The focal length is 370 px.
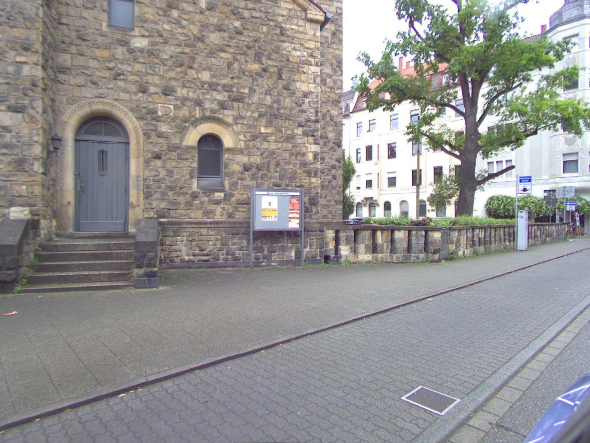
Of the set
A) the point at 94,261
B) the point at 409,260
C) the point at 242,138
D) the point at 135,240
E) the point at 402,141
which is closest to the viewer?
the point at 135,240

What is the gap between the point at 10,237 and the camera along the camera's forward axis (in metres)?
5.96

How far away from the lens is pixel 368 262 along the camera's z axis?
35.5 feet

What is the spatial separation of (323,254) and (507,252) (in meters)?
8.71

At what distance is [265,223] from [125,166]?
3.75 m

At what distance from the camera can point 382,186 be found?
160ft

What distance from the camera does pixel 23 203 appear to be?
275 inches

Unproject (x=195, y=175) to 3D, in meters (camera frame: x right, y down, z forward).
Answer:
(-2.54, -1.11, 9.14)

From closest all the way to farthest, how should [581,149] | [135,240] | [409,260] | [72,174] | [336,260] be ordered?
1. [135,240]
2. [72,174]
3. [336,260]
4. [409,260]
5. [581,149]

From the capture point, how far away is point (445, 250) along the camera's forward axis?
39.9ft

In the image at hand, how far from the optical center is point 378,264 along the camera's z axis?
1049cm

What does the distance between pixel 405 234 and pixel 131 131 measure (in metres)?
8.08

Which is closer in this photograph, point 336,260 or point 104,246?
point 104,246

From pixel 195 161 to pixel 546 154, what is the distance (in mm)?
38158

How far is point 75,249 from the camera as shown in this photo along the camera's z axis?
283 inches

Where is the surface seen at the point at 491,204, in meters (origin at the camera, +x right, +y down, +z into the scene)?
(20.15, -1.67, 38.82)

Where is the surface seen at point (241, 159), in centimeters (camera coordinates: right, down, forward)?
(-141, -156, 956)

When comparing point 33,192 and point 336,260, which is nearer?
point 33,192

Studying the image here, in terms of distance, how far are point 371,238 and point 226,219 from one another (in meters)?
4.27

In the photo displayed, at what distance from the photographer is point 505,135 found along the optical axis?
23.3 meters

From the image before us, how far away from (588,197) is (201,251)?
125 feet

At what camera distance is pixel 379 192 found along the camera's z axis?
48977mm

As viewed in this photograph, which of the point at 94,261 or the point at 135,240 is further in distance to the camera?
the point at 94,261
